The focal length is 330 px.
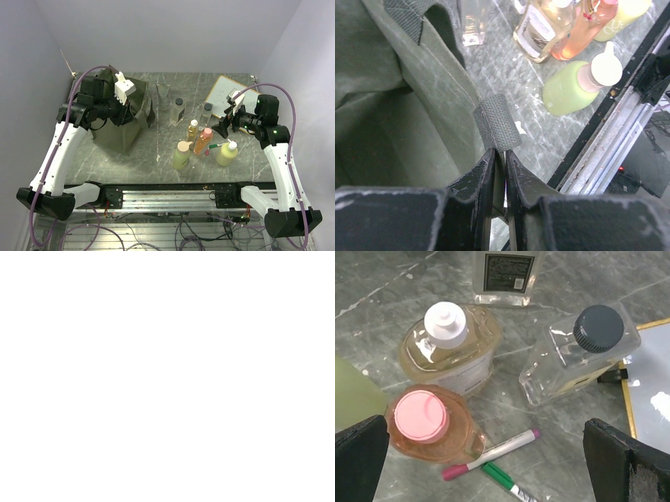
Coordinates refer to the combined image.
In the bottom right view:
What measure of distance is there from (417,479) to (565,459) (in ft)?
0.579

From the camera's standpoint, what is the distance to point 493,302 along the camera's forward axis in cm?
43.2

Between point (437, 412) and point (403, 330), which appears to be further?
point (403, 330)

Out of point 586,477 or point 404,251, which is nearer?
point 586,477

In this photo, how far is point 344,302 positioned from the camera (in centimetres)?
42.7

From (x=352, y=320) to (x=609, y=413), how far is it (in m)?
0.347

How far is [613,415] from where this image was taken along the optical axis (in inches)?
16.44

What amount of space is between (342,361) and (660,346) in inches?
13.39

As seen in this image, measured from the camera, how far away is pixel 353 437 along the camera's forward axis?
10.9 centimetres

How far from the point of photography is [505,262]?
34.5 centimetres

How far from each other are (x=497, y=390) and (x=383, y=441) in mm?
278

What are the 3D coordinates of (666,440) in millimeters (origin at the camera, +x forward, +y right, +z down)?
(370, 183, 71)

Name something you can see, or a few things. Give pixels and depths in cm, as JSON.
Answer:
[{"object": "amber bottle", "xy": [449, 351], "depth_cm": 25.7}]

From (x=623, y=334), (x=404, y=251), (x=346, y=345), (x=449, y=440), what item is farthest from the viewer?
(x=404, y=251)

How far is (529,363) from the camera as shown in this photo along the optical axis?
1.115 feet

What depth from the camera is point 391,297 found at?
0.434m

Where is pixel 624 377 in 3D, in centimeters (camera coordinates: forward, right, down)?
(39.2, 14.4, 0.1)

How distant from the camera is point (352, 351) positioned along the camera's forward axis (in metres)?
0.411
